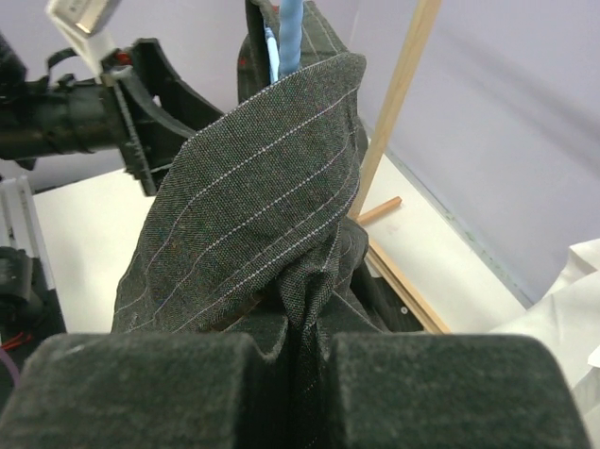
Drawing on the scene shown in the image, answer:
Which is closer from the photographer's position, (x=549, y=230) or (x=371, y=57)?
(x=549, y=230)

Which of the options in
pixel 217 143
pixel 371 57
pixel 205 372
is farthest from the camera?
pixel 371 57

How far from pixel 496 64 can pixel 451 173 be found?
225mm

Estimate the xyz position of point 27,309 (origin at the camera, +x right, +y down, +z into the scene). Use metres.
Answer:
(-0.387, 0.122, 0.525)

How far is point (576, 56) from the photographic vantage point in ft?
1.644

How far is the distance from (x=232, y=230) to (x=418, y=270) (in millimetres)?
651

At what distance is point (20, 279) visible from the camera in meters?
0.485

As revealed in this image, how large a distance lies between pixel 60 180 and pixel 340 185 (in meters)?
0.829

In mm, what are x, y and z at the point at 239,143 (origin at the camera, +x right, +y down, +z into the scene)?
(-14, -19, 87)

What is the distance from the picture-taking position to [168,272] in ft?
0.344

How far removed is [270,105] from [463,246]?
732 millimetres

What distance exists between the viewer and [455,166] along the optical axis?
745 mm

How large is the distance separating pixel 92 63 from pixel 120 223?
46.3 cm

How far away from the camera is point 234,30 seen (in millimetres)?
711

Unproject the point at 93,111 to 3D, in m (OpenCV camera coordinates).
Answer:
(-0.166, -0.090, 0.298)

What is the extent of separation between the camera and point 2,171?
69.3 cm

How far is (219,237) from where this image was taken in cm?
9.3

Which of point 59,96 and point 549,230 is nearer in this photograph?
point 59,96

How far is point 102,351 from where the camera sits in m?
0.033

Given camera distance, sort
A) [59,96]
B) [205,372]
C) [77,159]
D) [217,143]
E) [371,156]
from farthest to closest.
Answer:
[77,159] → [371,156] → [59,96] → [217,143] → [205,372]

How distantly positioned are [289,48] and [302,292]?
58mm

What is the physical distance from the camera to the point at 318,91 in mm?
93

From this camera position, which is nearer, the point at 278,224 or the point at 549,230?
the point at 278,224
